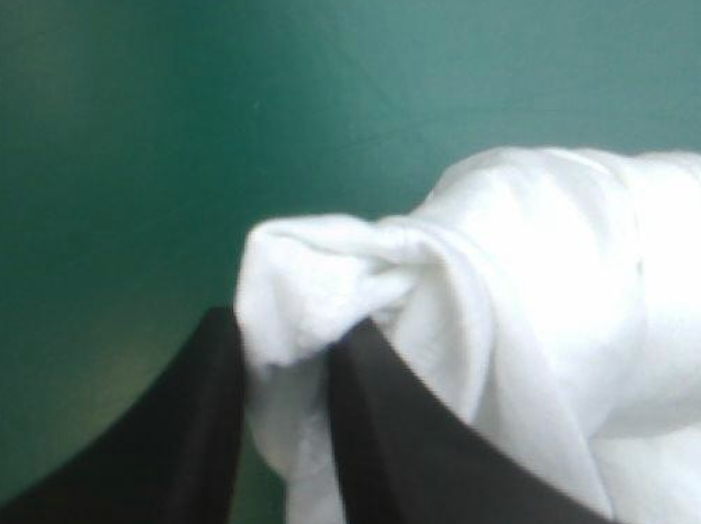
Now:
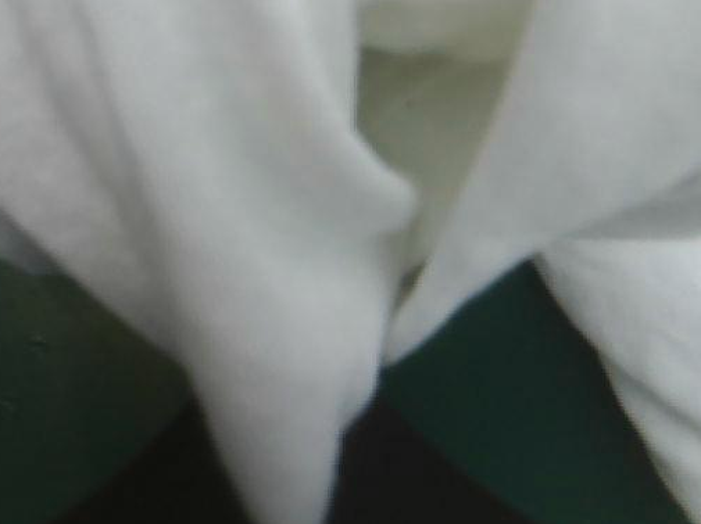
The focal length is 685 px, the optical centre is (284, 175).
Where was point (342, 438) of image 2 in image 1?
on the gripper
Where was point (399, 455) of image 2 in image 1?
on the gripper
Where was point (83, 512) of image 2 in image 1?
on the gripper
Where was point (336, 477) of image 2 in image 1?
on the gripper
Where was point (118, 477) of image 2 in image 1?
on the gripper
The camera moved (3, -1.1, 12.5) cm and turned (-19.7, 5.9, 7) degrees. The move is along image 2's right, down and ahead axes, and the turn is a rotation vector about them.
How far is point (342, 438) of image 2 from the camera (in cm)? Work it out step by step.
Same point in image 1: it moves with the camera, so can't triangulate
Depth by eye ≈ 7.7 cm
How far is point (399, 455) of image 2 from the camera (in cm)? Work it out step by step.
Same point in image 1: it moves with the camera, so can't triangulate
Depth by eye ≈ 7.4 cm
